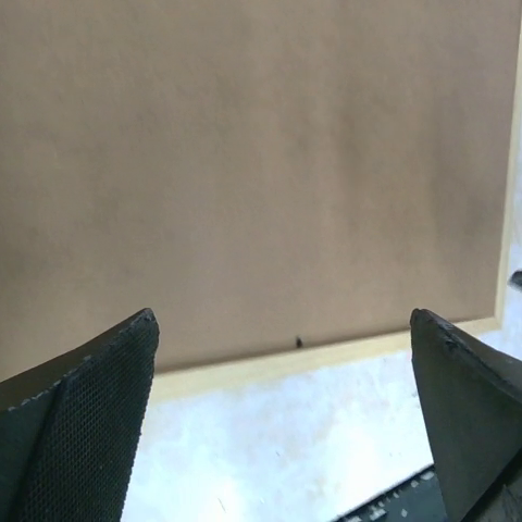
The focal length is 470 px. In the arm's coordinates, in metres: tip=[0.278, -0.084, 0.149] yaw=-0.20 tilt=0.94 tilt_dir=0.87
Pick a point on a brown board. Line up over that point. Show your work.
Brown board: at (233, 154)
Going straight down, the gripper lands at: (148, 279)
Gap right in the picture ≈ 0.051 m
Gap up in the picture ≈ 0.072 m
Picture right, in the arm's axes = (cos(yaw), sin(yaw)) = (cos(-0.20), sin(-0.20)) = (0.980, -0.199)
Picture up, in the arm's axes = (-sin(yaw), cos(yaw)) = (0.199, 0.980)
Move = gap right × picture right + gap up × picture up = 0.051 × (0.980, -0.199) + 0.072 × (0.199, 0.980) = (0.064, 0.060) m
Goal = tip + move = (0.278, -0.084) + (0.064, 0.060) = (0.342, -0.024) m
Length of the move = √(0.064² + 0.060²) = 0.088 m
Lined up before the move (within 0.02 m)? 0.088 ≥ 0.02, so no
